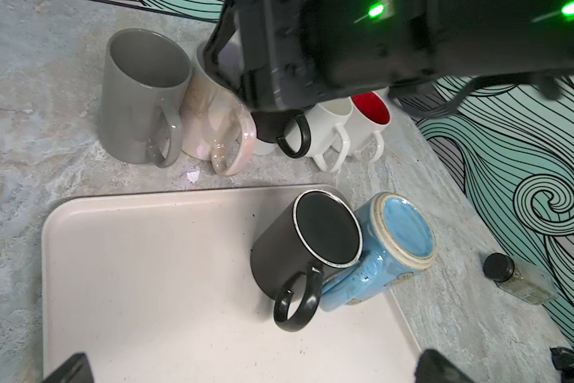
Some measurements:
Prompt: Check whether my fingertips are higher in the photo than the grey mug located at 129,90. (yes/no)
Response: No.

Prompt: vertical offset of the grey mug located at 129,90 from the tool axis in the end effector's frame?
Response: 1.1 cm up.

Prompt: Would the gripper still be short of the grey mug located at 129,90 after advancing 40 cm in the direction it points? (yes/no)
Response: No

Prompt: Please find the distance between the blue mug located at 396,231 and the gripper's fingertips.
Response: About 27.9 cm from the blue mug located at 396,231.

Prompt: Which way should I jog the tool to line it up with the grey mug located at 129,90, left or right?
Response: It's left for the grey mug located at 129,90.

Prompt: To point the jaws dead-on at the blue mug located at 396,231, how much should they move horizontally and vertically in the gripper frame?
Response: Aligning the claw with the blue mug located at 396,231 in the gripper's frame takes 14.4 cm right and 11.3 cm down.

